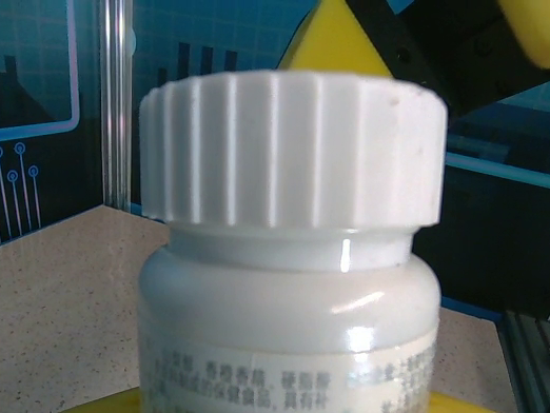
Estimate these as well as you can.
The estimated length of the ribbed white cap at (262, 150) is 40 mm.
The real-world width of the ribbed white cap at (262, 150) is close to 16 mm.
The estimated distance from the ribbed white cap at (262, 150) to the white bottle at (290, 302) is 17 mm.
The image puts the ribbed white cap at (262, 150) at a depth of 43 mm.
